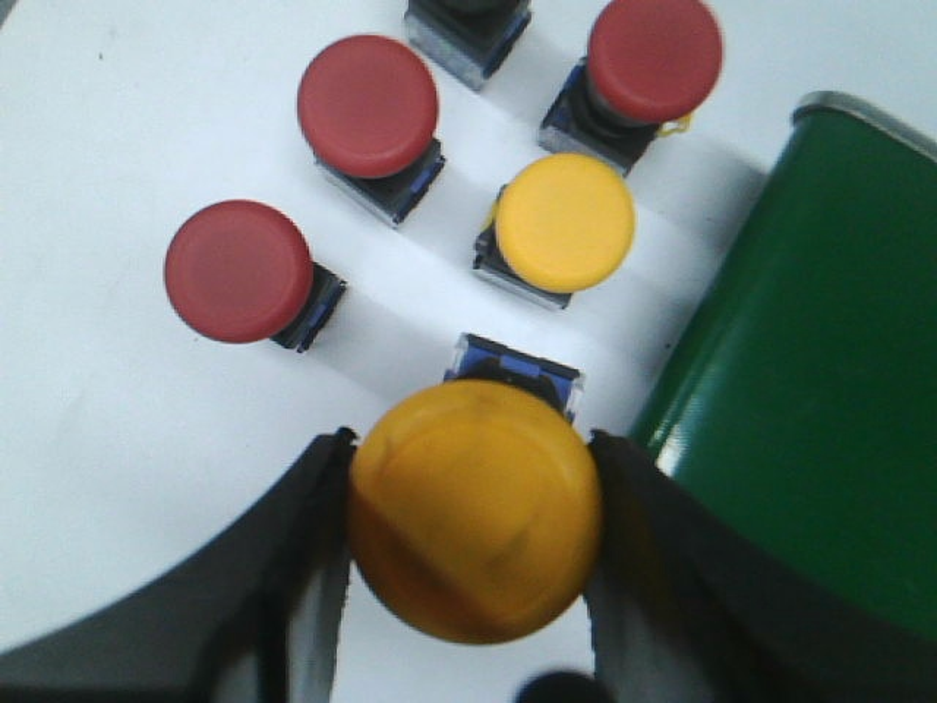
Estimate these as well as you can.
relative to the camera, is the yellow button at (476, 501) farther or closer than the red button at (369, 103)?
Answer: closer
In the camera image, is the yellow button at (476, 501) up or down from the red button at (369, 103)?
Answer: down
From what you can see, is the yellow button at (476, 501) narrow enough to fit between fingers opened to 2 centimeters? Yes or no?
Answer: no
Is the measured width of the red button at (369, 103) above 2 centimeters? Yes or no?
Answer: yes
